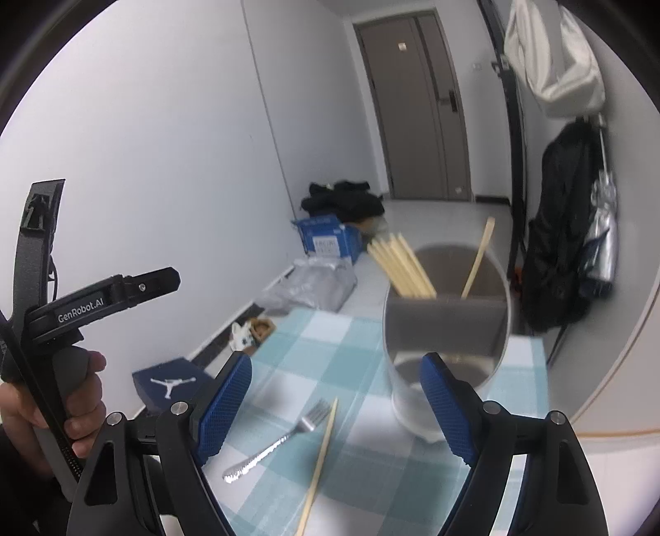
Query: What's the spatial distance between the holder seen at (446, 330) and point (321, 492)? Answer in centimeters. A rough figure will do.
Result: approx. 21 cm
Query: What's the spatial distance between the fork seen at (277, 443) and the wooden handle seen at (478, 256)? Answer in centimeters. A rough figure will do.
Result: approx. 30 cm
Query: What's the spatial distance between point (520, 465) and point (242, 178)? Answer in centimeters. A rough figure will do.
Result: approx. 129 cm
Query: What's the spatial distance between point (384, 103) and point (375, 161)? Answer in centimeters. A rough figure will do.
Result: approx. 62 cm
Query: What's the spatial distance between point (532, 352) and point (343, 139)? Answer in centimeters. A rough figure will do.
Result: approx. 196 cm
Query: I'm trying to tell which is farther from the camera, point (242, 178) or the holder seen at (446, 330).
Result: point (242, 178)
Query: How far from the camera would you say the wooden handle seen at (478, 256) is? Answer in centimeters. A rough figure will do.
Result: approx. 20 cm
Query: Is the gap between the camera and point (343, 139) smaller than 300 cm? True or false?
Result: true
